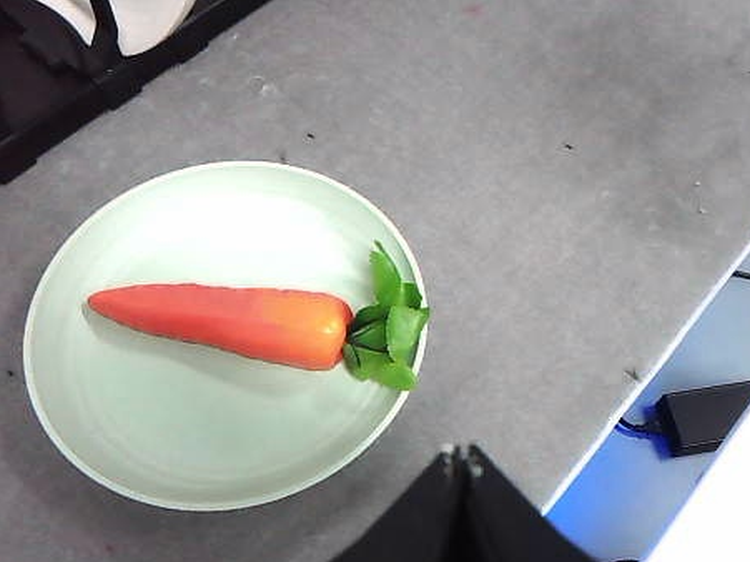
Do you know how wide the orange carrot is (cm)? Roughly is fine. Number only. 3
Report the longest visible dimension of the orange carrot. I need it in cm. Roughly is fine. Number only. 13
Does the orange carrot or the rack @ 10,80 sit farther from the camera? rack
